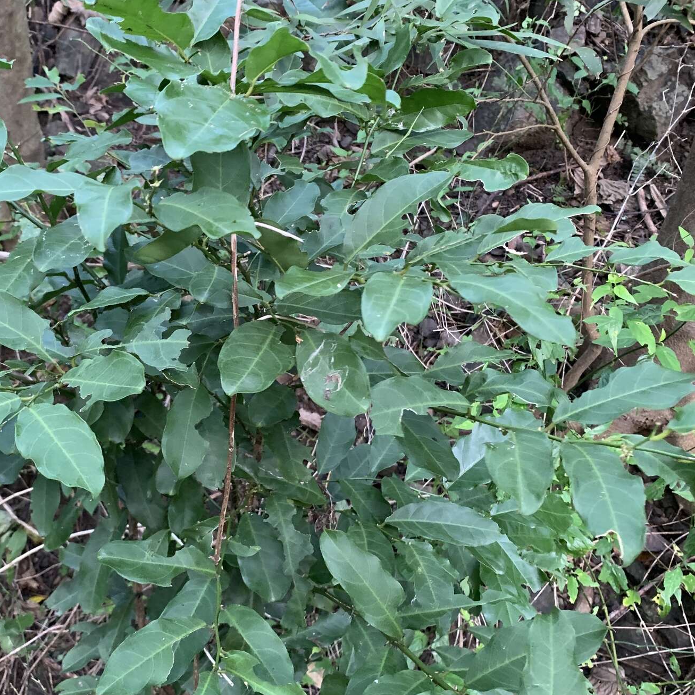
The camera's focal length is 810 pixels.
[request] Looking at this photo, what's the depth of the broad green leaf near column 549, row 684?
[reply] From the look of it, the broad green leaf near column 549, row 684 is 57.2 cm from the camera.
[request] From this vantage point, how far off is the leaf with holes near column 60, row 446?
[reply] The distance from the camera to the leaf with holes near column 60, row 446 comes out to 58.6 cm.
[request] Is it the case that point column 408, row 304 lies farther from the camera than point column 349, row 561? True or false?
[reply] false
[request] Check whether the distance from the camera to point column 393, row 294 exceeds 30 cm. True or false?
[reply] true
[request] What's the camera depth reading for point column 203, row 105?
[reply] Point column 203, row 105 appears at a camera distance of 55.8 cm.
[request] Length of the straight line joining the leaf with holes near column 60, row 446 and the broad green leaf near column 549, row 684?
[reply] As the crow flies, the leaf with holes near column 60, row 446 to the broad green leaf near column 549, row 684 is 38.6 cm.
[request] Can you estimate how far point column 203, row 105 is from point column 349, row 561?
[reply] distance from point column 349, row 561 to point column 203, row 105 is roughly 40.0 cm
